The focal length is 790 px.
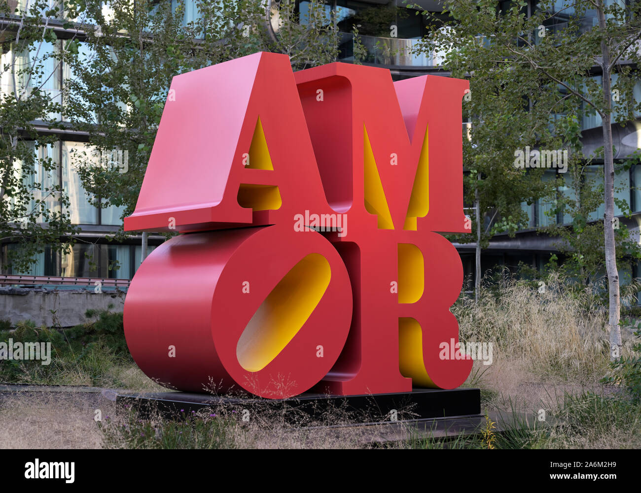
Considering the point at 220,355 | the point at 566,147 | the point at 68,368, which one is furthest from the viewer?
the point at 566,147

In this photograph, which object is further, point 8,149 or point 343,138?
point 8,149

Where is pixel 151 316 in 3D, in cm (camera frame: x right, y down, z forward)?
(-163, 67, 764)

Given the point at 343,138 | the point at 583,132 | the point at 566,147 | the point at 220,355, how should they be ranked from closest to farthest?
the point at 220,355
the point at 343,138
the point at 566,147
the point at 583,132

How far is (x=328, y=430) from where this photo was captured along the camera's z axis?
709cm

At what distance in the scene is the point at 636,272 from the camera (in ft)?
85.0

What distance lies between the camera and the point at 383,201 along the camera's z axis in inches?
332

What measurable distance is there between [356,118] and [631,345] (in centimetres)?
624

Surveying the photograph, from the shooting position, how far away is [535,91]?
12617mm

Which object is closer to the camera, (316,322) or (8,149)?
(316,322)

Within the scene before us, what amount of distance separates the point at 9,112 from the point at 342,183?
25.3 feet

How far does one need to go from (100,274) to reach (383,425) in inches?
806

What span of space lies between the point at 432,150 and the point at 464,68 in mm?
3853

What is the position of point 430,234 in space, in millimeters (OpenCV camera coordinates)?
(1212, -130, 8719)

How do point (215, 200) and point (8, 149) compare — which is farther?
point (8, 149)

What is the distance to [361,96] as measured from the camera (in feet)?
27.1

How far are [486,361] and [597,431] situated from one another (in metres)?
4.44

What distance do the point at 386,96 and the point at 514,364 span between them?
17.0 ft

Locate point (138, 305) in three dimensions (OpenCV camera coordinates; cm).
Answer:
(-180, 58, 782)

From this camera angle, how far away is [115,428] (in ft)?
21.1

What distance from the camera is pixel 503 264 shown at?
29281mm

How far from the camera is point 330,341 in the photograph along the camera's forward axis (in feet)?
25.1

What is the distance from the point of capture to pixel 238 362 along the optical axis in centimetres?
709
